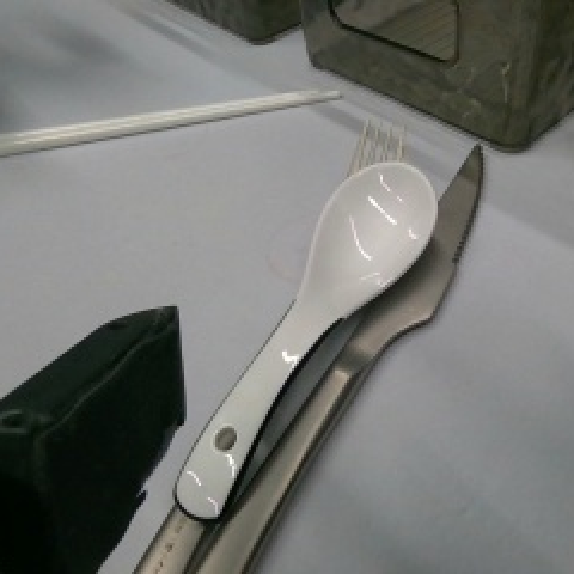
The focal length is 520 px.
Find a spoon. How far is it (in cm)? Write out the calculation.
Position in the image: (376, 221)
Opposite edges: (178, 482), (417, 171)
Size in the image = √((417 − 178)² + (482 − 171)²) = 392 px
Physical size ≈ 12.9 cm
Depth = focal length × physical size / size in the image = 520 × 12.9 / 392 = 17.1 cm
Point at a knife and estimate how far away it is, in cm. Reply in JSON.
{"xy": [194, 546], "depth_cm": 13.3}
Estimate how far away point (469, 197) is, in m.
0.211
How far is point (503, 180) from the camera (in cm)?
21.9
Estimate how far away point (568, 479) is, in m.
0.137
